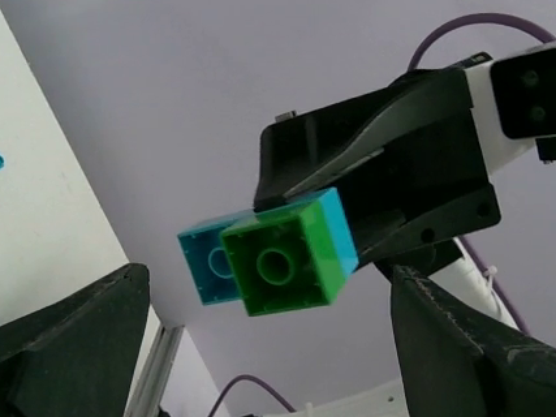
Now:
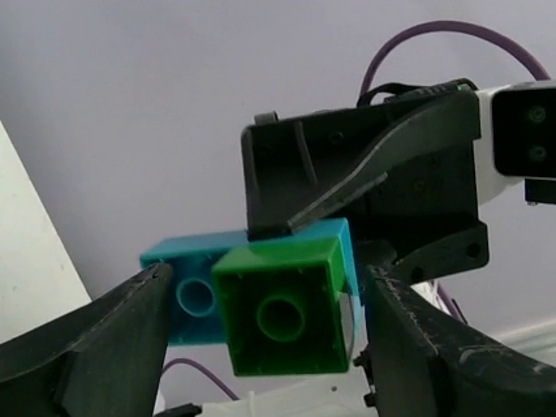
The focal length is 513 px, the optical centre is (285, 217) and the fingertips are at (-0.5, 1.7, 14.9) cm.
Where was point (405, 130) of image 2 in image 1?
[397, 109]
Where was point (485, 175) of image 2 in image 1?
[492, 141]
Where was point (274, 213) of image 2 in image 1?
[275, 188]
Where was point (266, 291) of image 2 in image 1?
[262, 246]
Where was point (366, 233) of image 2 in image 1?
[382, 207]
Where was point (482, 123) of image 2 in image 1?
[474, 92]
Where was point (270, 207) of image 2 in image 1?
[275, 185]
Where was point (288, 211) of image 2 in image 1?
[287, 186]
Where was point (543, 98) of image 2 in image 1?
[533, 62]
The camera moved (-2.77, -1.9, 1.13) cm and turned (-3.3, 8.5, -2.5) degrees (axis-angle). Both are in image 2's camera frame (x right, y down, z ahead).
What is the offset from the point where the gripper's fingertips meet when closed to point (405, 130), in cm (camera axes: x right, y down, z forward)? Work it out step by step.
Match in image 1: (397, 109)
Lens distortion: small
Without the rotation = (397, 109) rotated by (3.3, -8.5, 2.5) degrees = (325, 84)
Shift in x = 325 - 405 = -80 px
Pixels from centre = 325 - 285 = 40 px
Depth = (focal length · move right - pixels from centre · move ahead) / shift = (513 · (-2.77) - 40 · 1.13) / (-80) = (-1421.01 - 45.2) / (-80) = -1466.21 / (-80) = 18.3 cm
Right of the camera = (x - centre x) · depth / focal length = (405 - 285) · 18.3 / 513 = 4.3 cm
Down from the camera = (y - centre y) · depth / focal length = (130 - 217) · 18.3 / 513 = -3.1 cm
Offset = (right, down, depth) - fingertips = (4.3, -3.1, 18.3) - (-0.5, 1.7, 14.9) = (4.8, -4.8, 3.4) cm
If I closed now, would that point be between the fingertips? no
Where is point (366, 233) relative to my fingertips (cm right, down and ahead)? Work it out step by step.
Match in image 1: (382, 207)
Lens distortion: small
Without the rotation = (382, 207) rotated by (3.3, -8.5, 2.5) degrees = (306, 180)
Shift in x = 306 - 366 = -60 px
Pixels from centre = 306 - 285 = 21 px
Depth = (focal length · move right - pixels from centre · move ahead) / shift = (513 · (-2.77) - 21 · 1.13) / (-60) = (-1421.01 - 23.73) / (-60) = -1444.74 / (-60) = 24.1 cm
Right of the camera = (x - centre x) · depth / focal length = (366 - 285) · 24.1 / 513 = 3.8 cm
Down from the camera = (y - centre y) · depth / focal length = (233 - 217) · 24.1 / 513 = 0.8 cm
Offset = (right, down, depth) - fingertips = (3.8, 0.8, 24.1) - (-0.5, 1.7, 14.9) = (4.3, -0.9, 9.2) cm
If I closed now, would that point be between the fingertips? no
